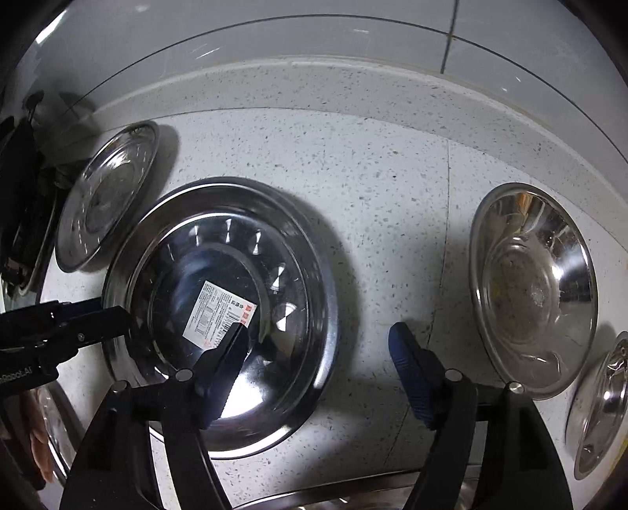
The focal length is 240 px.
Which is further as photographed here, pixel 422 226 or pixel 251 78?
pixel 251 78

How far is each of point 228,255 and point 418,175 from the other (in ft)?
0.471

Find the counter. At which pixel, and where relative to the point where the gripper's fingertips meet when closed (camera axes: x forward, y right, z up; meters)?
(393, 204), offset (0.020, 0.050, 0.076)

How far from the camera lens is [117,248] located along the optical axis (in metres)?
0.140

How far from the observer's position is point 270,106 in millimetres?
202

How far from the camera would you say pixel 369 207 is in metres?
0.150

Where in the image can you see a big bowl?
[534, 290]

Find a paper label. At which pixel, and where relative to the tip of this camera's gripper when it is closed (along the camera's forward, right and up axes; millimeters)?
(220, 314), offset (7, -58, 6)

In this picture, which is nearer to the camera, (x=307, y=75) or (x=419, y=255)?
(x=419, y=255)

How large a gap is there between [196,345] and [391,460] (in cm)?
13.6

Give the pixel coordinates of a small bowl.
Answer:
(601, 408)

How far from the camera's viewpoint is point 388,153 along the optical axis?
0.164 meters

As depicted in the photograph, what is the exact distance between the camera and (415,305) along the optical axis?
127 mm

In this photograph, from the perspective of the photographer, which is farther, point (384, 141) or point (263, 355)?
point (384, 141)

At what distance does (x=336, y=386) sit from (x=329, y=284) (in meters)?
0.056

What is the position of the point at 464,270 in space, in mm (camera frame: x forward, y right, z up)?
(130, 94, -4)

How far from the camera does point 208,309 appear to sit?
138 mm

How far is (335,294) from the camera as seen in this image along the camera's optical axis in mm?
119

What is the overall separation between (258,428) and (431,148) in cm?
22.7

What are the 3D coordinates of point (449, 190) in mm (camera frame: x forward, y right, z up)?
(150, 97, 53)

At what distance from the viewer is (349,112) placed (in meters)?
0.188
